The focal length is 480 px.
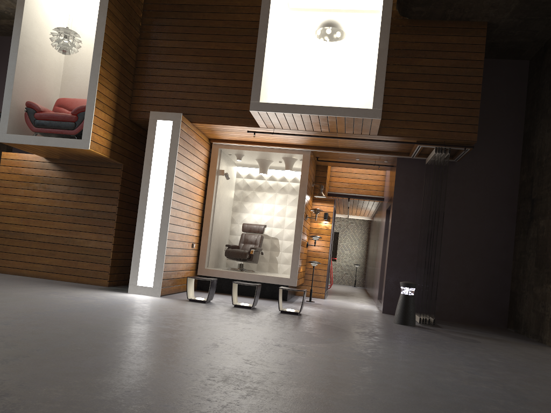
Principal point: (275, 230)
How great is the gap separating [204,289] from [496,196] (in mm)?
5954

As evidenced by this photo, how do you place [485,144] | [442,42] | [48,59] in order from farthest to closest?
1. [485,144]
2. [48,59]
3. [442,42]

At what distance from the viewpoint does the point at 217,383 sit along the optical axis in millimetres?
3229

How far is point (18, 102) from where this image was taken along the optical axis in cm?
789

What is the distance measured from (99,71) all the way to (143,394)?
6195 mm

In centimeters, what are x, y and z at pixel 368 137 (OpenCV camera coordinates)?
(160, -159, 816)

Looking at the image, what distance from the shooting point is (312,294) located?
10922mm

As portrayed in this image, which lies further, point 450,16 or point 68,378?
point 450,16

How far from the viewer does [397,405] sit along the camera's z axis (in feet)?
10.4

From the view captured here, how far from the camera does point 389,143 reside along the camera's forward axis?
8.39m

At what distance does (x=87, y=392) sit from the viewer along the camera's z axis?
275 cm

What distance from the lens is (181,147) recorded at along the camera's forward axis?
8130 millimetres

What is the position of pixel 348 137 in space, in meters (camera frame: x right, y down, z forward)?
(1.27, -1.62, 8.30)

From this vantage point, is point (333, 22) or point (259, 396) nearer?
point (259, 396)

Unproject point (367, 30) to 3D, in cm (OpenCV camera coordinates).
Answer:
(171, -374, 890)

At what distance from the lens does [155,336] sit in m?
4.56

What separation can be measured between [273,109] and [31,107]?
403cm

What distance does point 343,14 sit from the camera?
29.5 ft

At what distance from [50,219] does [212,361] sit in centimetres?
624

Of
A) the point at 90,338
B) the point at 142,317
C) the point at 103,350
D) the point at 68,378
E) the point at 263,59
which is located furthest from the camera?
the point at 263,59

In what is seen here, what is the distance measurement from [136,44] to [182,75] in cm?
104

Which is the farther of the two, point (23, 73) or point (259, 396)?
point (23, 73)

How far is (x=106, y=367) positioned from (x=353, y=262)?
15799mm
